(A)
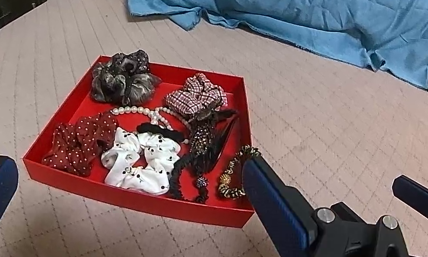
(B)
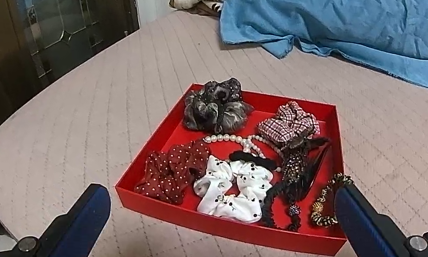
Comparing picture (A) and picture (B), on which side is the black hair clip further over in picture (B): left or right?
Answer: right
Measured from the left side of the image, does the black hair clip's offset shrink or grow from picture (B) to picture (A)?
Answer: shrink
